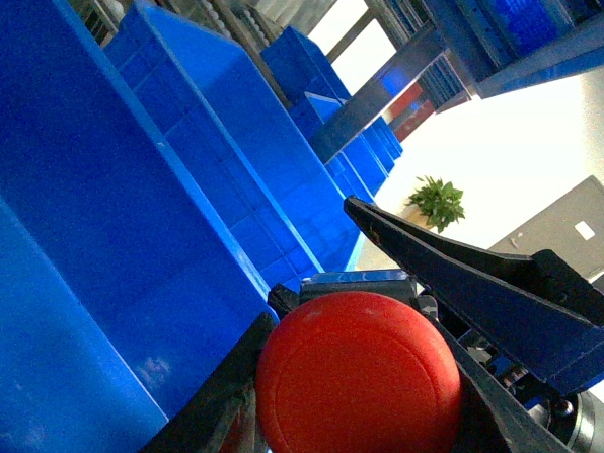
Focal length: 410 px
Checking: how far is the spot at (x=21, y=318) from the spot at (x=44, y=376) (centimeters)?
5.2 cm
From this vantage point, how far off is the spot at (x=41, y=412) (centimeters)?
31.1 cm
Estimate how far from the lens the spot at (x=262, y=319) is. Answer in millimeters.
90 mm
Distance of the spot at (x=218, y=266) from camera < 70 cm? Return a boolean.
true
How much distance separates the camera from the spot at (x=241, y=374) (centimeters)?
7.2 cm
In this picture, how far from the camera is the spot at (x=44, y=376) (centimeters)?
32.6 cm
